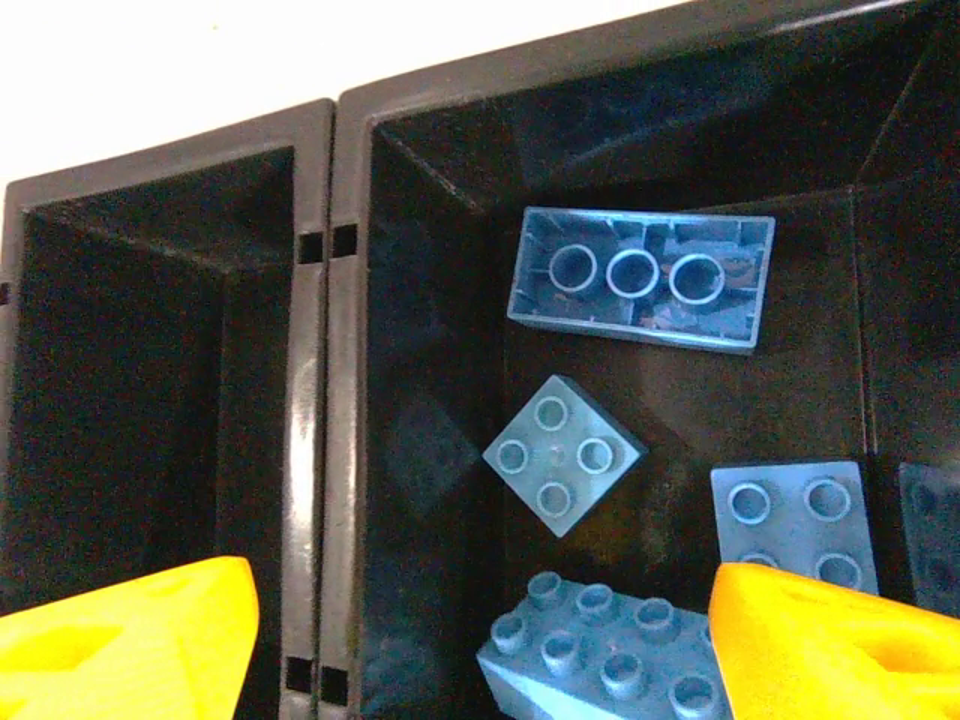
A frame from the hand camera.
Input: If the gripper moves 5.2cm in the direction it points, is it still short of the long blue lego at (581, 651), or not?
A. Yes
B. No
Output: B
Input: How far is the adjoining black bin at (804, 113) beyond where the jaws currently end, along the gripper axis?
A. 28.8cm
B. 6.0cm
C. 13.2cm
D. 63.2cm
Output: B
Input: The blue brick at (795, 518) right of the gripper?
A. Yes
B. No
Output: A
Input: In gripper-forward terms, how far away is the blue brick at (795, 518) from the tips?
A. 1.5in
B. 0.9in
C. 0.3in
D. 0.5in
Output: A
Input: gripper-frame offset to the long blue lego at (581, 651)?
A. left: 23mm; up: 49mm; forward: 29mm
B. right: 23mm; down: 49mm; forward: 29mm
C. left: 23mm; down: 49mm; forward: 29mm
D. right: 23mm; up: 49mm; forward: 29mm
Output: B
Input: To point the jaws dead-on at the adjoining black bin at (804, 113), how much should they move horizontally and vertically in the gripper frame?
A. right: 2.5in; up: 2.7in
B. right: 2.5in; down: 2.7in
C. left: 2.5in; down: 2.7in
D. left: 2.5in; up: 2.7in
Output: A
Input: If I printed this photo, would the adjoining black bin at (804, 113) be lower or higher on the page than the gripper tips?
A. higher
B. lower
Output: A
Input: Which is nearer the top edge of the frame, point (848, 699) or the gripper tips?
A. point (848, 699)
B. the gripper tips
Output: B
